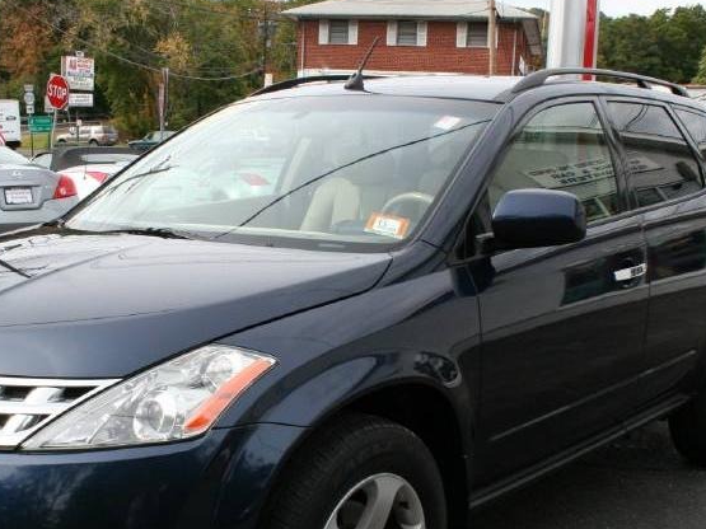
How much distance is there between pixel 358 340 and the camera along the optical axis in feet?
9.43

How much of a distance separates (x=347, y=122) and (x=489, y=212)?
712 millimetres

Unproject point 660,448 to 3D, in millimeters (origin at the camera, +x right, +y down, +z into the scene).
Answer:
(1541, 924, 5614)

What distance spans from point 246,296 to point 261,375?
0.27 metres

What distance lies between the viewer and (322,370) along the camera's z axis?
2.74m

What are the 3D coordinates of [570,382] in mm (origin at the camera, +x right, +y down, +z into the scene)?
(741, 403, 3816)

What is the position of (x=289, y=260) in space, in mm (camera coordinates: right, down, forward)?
(-180, -12, 3137)

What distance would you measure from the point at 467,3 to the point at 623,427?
50314mm

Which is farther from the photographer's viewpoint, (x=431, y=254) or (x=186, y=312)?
(x=431, y=254)

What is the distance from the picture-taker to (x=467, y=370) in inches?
128

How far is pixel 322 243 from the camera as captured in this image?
132 inches

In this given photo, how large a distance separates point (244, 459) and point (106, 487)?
318 millimetres

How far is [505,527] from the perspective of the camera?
4.39 meters

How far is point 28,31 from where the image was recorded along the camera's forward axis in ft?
262

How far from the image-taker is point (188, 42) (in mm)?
70680

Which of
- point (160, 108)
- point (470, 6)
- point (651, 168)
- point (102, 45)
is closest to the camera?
point (651, 168)

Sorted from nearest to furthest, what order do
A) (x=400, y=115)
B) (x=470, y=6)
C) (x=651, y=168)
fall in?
(x=400, y=115) < (x=651, y=168) < (x=470, y=6)

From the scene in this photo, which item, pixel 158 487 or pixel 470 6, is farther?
pixel 470 6

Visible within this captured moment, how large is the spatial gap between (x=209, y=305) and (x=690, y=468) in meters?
3.31

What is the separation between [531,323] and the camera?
11.7ft

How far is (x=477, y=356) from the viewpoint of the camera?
3.31 meters

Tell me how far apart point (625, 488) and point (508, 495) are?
60.8 inches

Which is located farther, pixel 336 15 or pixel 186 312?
pixel 336 15
